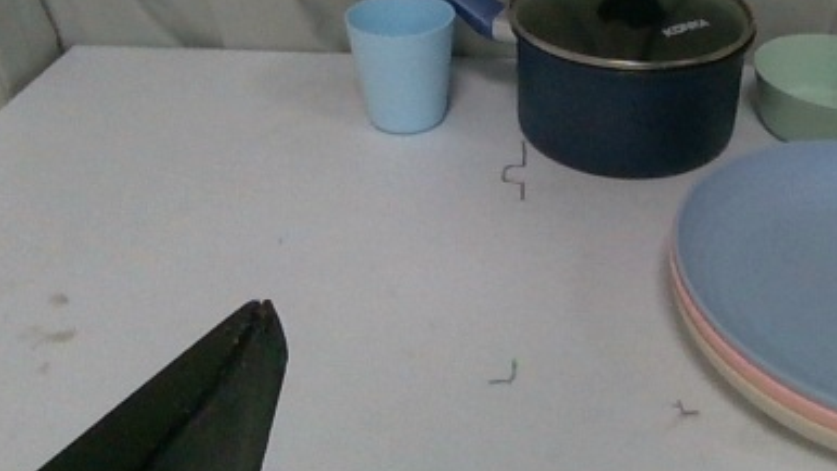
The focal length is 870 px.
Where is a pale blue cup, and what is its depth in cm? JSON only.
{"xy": [400, 29], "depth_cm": 63.2}
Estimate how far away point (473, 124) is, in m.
0.64
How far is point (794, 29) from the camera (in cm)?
69.7
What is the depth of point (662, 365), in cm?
43.3
